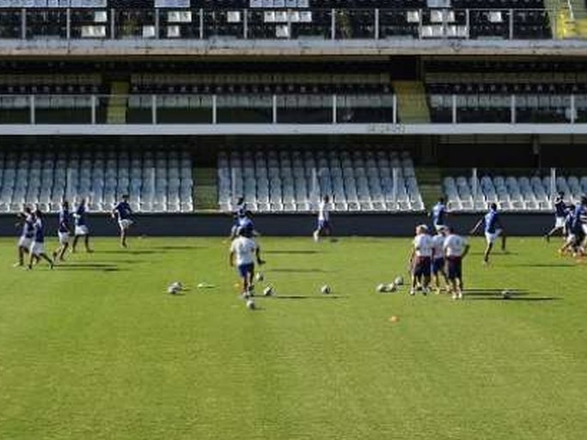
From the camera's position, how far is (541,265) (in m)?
33.8

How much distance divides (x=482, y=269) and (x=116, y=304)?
10061 millimetres

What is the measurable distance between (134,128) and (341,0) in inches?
400

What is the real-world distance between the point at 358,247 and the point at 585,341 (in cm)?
1896

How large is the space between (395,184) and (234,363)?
1108 inches

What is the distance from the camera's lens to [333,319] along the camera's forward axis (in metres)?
23.8

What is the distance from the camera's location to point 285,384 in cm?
1780

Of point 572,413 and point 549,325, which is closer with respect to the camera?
point 572,413

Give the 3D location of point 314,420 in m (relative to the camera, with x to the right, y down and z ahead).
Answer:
(0.23, 2.17, 15.77)

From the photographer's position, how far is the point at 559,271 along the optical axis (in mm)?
32021

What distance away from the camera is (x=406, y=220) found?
45.1 metres

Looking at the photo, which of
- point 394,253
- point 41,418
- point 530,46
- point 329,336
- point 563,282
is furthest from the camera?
point 530,46

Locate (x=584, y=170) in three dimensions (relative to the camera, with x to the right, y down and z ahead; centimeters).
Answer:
(952, -161, 4737)

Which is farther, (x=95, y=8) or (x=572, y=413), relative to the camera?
(x=95, y=8)

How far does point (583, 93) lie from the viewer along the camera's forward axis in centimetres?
5059

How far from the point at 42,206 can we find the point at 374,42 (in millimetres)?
11860

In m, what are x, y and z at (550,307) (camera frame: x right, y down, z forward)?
(4.49, 1.52, 25.36)

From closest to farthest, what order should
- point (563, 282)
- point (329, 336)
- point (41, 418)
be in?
point (41, 418), point (329, 336), point (563, 282)

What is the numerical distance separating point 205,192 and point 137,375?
2875 centimetres

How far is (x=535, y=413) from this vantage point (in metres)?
16.1

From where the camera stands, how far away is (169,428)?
15380mm

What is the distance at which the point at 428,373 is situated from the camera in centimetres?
1860

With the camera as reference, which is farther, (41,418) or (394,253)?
(394,253)
